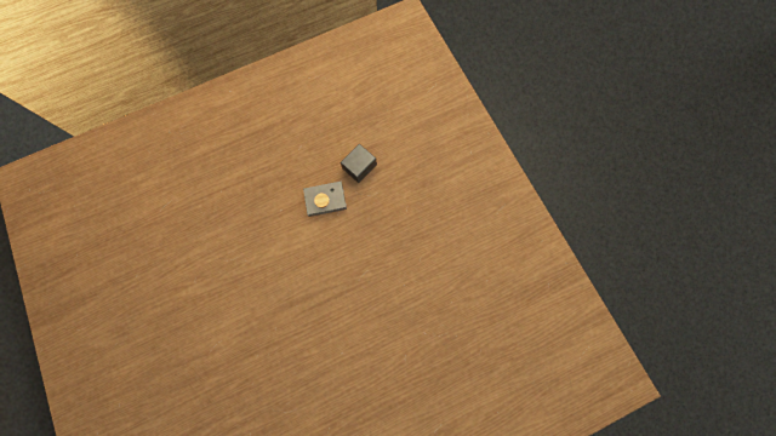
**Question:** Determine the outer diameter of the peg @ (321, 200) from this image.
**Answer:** 2.2 cm

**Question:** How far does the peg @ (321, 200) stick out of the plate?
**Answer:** 0.7 cm

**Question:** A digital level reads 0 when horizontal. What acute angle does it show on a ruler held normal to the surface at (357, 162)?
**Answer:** 90°

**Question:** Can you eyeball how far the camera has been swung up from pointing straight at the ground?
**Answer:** 15°

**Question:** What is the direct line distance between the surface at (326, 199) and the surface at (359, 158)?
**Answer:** 8.2 cm

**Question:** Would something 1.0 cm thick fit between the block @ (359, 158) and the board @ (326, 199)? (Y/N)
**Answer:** Y

